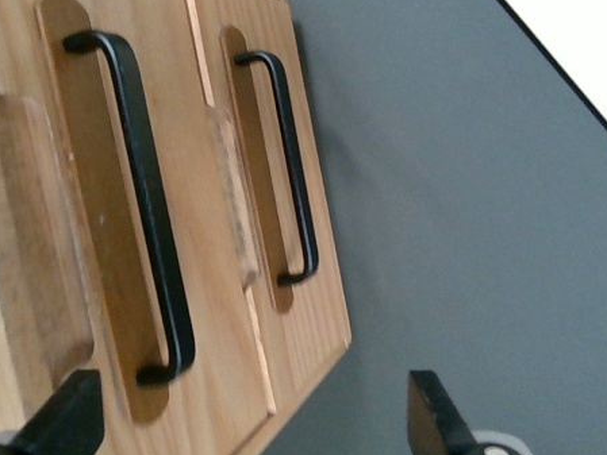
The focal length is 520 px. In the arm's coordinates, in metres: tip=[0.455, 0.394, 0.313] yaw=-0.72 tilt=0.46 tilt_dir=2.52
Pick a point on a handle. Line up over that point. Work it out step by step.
Handle: pixel (120, 58)
Going straight down, the gripper lands at: (445, 202)
Error right in the picture ≈ -0.095 m
Error up in the picture ≈ 0.103 m
Picture right, in the arm's axes = (cos(yaw), sin(yaw)) = (cos(-0.72), sin(-0.72)) = (0.752, -0.659)
Picture up, in the arm's axes = (-sin(yaw), cos(yaw)) = (0.659, 0.752)
Move = error right · picture right + error up · picture up = -0.095 · (0.752, -0.659) + 0.103 · (0.659, 0.752) = (-0.004, 0.140) m
Target = tip + move = (0.455, 0.394) + (-0.004, 0.140) = (0.451, 0.534) m
Distance to move = √((-0.004)² + 0.140²) = 0.140 m
Lined up to begin with (within 0.02 m)? 0.140 ≥ 0.02, so no
